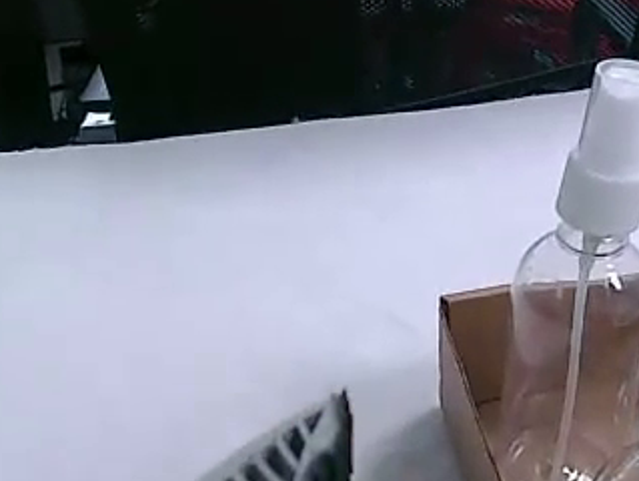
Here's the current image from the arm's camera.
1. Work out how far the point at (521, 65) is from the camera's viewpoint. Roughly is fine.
~0.68m.
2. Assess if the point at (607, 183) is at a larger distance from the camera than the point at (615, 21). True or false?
False.
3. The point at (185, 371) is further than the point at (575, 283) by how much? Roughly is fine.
~0.12m.
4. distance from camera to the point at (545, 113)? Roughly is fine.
~0.51m.
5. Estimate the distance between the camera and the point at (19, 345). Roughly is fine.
~0.39m.
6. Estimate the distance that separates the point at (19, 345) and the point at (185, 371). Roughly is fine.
~0.07m.
